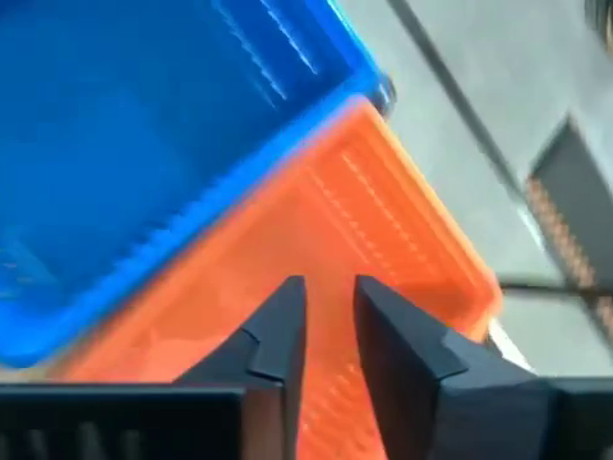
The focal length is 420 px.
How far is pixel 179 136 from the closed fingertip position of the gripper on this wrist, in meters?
0.159

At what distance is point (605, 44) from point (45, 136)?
2754mm

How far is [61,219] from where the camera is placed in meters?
0.204

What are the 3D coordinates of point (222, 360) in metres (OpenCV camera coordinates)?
(-0.013, 0.020, 0.063)

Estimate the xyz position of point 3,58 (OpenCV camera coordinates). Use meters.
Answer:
(-0.151, -0.085, 0.203)

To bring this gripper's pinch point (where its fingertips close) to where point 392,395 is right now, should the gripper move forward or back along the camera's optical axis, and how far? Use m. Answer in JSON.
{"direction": "back", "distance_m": 0.029}

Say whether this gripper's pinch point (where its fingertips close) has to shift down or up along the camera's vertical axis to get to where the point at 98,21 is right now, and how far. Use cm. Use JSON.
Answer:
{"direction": "up", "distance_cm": 13.0}

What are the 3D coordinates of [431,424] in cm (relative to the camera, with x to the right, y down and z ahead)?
(1.9, 3.0, 6.5)

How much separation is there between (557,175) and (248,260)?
1.998m

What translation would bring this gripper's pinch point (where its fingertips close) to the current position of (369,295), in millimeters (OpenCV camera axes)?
(5, -4, -17)

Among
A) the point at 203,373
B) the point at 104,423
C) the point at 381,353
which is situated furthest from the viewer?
the point at 381,353

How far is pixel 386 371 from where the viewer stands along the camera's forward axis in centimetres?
8.3

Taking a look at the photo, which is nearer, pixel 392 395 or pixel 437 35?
pixel 392 395

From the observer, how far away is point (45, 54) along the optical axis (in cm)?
21.0

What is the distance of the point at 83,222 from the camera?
0.207 metres

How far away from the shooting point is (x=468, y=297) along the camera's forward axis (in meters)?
0.245

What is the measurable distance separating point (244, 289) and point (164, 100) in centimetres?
11.7

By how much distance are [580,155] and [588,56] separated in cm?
53.8

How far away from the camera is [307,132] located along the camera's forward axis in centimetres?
19.2

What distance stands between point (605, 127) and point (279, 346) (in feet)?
8.607

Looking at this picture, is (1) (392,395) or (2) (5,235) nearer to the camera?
(1) (392,395)

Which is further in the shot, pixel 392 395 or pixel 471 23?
pixel 471 23

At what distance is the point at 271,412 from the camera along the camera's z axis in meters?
0.047

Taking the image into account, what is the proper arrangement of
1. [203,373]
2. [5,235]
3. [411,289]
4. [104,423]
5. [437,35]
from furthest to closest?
[437,35], [411,289], [5,235], [203,373], [104,423]

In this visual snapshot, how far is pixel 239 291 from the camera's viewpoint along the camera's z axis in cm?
25.1

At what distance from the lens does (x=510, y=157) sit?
5.636 feet

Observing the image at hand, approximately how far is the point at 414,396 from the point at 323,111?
15.4cm
